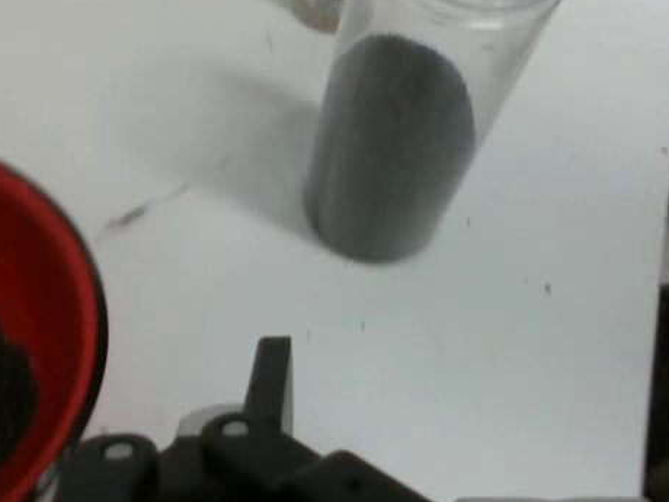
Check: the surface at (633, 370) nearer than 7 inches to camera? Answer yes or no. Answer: no
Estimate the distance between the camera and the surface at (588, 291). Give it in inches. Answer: roughly 15.6 inches
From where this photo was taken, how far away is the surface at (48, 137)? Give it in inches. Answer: roughly 15.4 inches
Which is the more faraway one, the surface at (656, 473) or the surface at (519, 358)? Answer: the surface at (656, 473)
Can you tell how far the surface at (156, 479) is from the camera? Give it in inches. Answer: roughly 5.1 inches
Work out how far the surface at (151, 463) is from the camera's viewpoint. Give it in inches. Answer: roughly 5.1 inches
